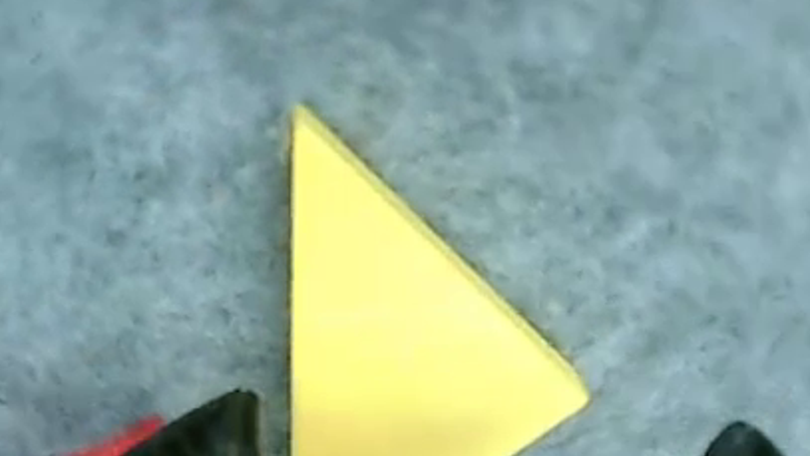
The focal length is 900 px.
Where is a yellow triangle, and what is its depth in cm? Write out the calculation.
Position in the image: (424, 379)
Edge pixels: (291, 354), (556, 354)
Apparent size = 556 − 291 = 265 px
True size ≈ 4.3 cm
Depth = focal length × true size / apparent size = 900 × 4.3 / 265 = 14.6 cm
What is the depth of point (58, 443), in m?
0.168
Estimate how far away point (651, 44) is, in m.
0.123
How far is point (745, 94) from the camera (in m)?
0.127
